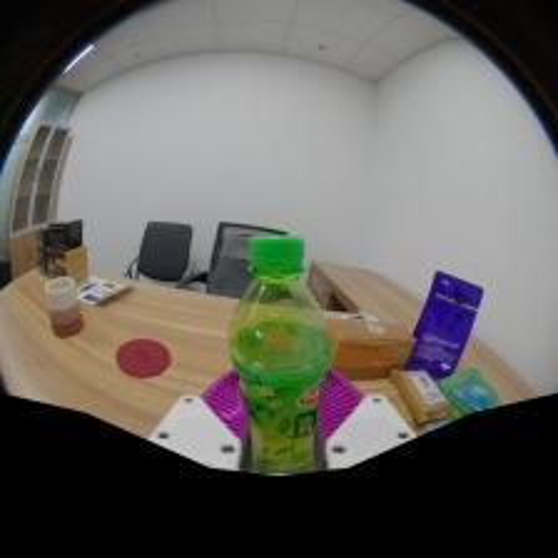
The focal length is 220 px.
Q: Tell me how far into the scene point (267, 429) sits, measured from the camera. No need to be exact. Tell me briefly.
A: 0.1 m, roughly.
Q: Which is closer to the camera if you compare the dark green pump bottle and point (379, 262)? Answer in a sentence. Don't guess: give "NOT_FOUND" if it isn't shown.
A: NOT_FOUND
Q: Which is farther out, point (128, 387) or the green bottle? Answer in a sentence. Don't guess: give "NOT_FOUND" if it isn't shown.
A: I'd go with point (128, 387).
